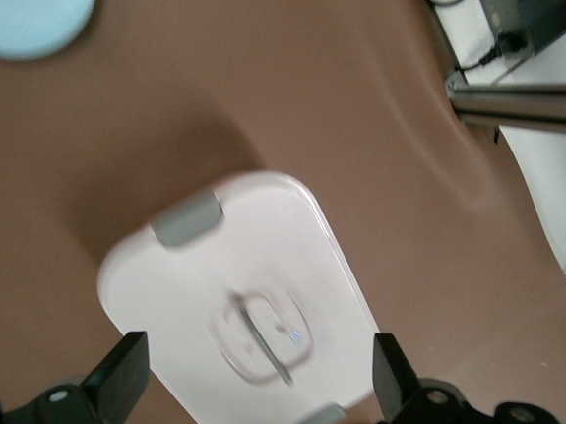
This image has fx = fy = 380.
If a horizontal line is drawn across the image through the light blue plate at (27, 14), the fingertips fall below it.
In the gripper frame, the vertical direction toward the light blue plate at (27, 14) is up.
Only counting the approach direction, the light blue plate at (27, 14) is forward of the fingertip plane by 0.261m.
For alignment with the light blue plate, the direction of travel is left.
